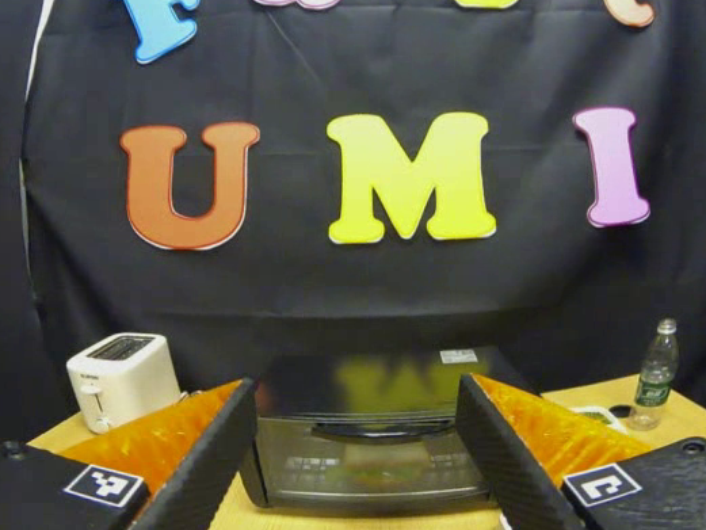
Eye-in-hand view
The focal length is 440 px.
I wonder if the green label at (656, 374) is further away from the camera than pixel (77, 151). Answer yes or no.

No.

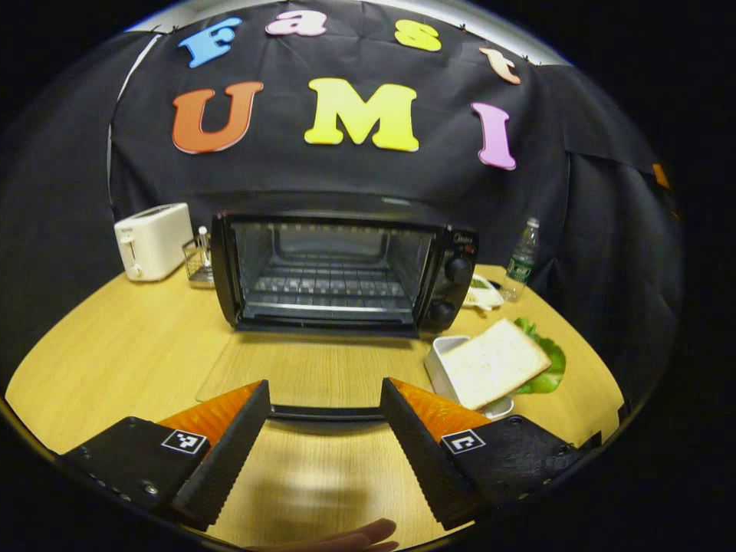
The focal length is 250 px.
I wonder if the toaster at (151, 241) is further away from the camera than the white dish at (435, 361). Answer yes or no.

Yes.

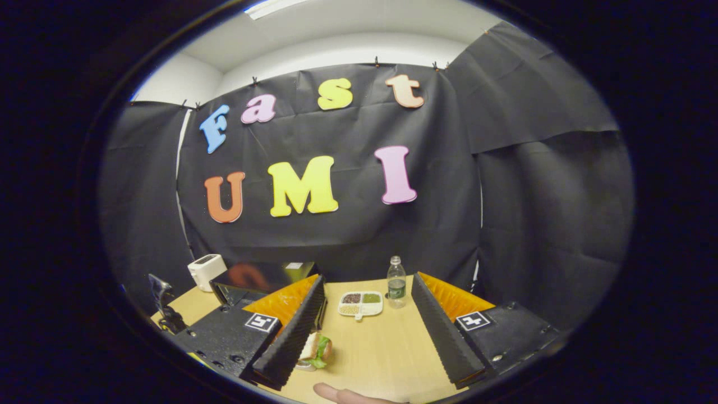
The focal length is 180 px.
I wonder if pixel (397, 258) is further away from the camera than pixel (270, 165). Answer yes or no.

No.

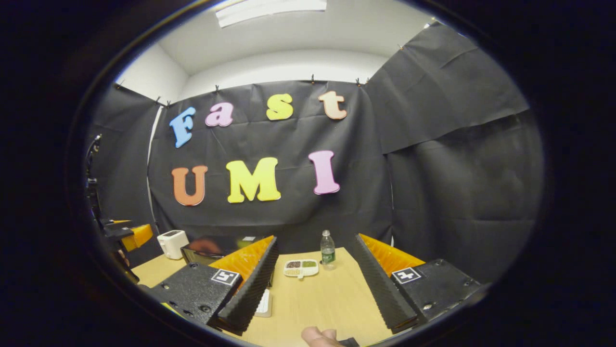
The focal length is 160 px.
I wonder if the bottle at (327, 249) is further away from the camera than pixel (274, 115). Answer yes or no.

No.

